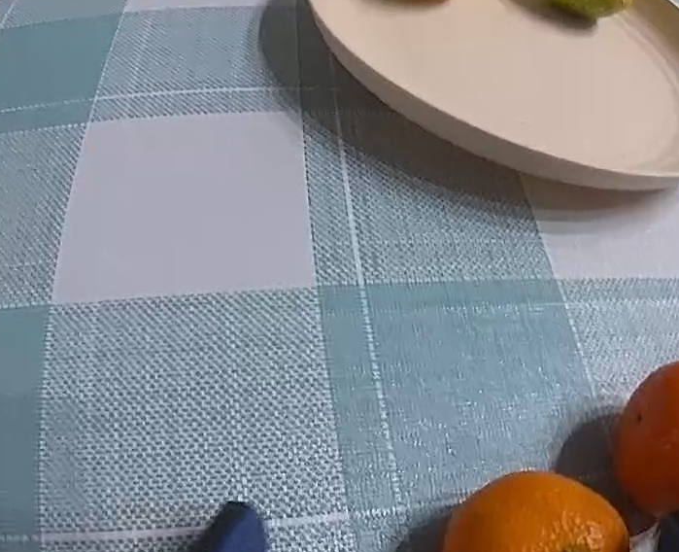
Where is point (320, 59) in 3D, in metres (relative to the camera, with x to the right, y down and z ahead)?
(-0.011, -0.090, 0.238)

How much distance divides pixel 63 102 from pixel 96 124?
2.3cm

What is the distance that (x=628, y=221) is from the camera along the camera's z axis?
21.0cm

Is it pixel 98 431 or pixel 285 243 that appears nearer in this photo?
pixel 98 431

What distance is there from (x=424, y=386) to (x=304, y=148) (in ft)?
0.313

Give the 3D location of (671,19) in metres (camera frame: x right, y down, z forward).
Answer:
(0.174, -0.150, 0.272)

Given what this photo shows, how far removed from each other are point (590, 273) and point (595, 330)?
0.023m

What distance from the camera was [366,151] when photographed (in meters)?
0.211

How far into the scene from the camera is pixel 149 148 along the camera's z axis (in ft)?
0.659

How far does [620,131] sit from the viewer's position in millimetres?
237

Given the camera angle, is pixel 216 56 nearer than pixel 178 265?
No

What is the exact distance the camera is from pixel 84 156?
19.6cm

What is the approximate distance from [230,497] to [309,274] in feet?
0.228

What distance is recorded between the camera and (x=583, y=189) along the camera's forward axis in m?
0.215

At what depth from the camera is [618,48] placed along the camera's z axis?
0.896 ft

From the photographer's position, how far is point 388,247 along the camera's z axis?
0.188 meters

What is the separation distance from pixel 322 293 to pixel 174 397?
5.3 centimetres

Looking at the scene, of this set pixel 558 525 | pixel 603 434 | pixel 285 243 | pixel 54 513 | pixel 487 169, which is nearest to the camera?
pixel 558 525

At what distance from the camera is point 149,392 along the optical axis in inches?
6.03

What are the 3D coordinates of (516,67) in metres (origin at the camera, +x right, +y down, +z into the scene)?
(0.075, -0.096, 0.249)

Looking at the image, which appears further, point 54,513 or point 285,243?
point 285,243

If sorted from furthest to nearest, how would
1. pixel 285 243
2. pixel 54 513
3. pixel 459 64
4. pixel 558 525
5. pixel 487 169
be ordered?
pixel 459 64 → pixel 487 169 → pixel 285 243 → pixel 54 513 → pixel 558 525

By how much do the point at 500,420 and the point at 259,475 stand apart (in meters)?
0.069
